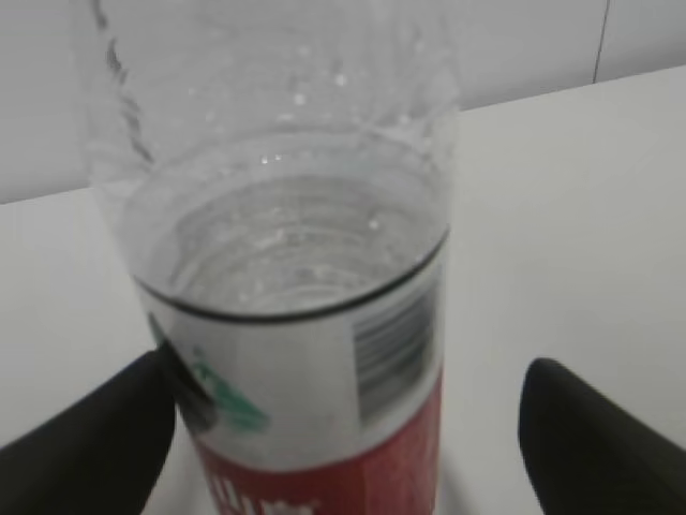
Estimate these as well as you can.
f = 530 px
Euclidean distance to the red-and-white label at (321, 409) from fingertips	0.035 meters.
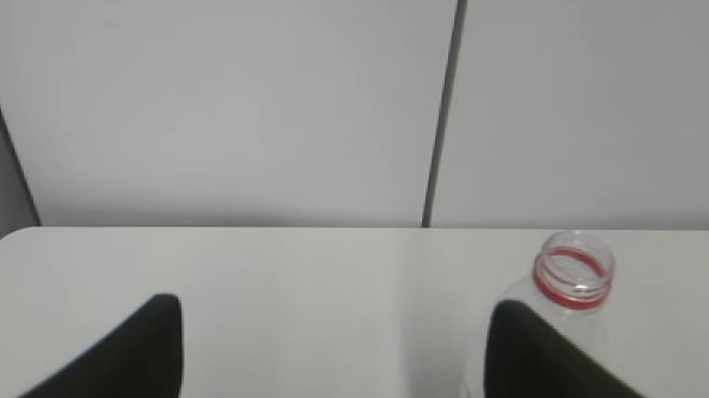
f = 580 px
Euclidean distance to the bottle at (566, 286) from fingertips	0.148 meters.
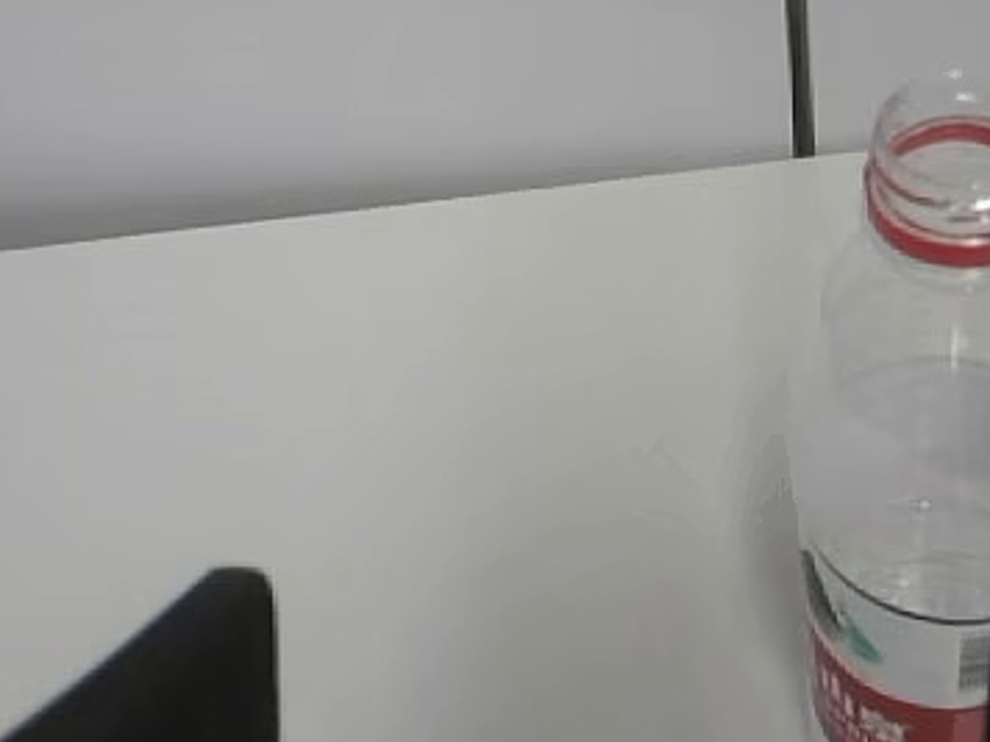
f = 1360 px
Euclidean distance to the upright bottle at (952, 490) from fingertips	0.139 meters.
